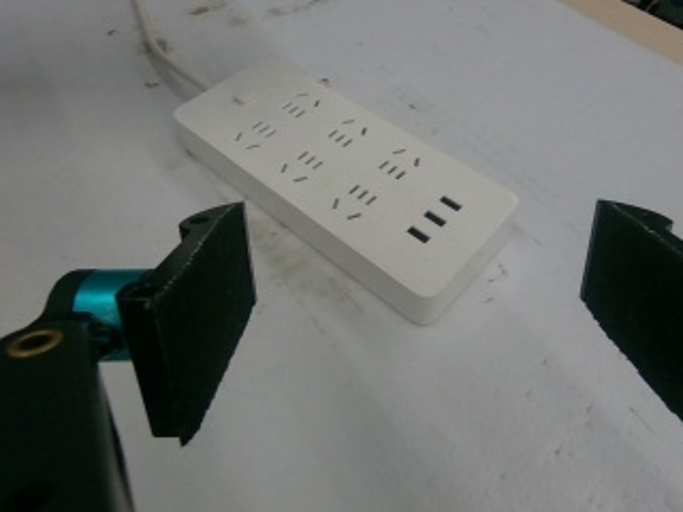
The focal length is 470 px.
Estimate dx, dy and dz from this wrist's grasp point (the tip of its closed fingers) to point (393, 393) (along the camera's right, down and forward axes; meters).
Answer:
(0.007, 0.059, 0.109)

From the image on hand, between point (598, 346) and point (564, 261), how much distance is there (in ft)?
0.17

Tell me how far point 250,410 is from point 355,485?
60 millimetres

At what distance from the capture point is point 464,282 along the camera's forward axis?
0.24 m

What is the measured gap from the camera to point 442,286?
0.717 ft

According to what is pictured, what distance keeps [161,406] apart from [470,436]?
0.541ft

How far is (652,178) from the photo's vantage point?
285mm

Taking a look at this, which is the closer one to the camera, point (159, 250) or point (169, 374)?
point (169, 374)

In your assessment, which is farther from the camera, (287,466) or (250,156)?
(250,156)

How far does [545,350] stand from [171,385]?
0.652 feet

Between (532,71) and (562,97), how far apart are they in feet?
0.12

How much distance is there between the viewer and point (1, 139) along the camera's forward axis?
13.87 inches

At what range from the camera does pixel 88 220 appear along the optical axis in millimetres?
301

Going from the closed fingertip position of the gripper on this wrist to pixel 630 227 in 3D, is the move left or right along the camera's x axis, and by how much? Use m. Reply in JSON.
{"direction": "right", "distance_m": 0.040}

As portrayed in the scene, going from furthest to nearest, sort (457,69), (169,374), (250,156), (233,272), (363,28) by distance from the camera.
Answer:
(363,28) → (457,69) → (250,156) → (233,272) → (169,374)

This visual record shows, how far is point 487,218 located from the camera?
0.785ft

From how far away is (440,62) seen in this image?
1.222ft

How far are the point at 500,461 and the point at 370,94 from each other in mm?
269

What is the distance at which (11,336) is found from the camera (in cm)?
7.4

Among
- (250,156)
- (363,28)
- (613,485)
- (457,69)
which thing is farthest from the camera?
(363,28)

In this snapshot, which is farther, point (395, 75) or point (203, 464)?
point (395, 75)

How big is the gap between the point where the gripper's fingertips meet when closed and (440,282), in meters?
0.11

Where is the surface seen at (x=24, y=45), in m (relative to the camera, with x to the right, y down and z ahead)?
(-0.273, -0.183, 0.425)

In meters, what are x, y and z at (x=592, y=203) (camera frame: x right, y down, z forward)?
(0.157, -0.033, 0.276)

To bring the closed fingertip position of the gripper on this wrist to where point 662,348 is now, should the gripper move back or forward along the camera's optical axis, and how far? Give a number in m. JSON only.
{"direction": "back", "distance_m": 0.029}

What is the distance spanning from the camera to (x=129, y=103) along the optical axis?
1.208 ft

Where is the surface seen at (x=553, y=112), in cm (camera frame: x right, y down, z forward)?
(15.7, -10.6, 32.9)
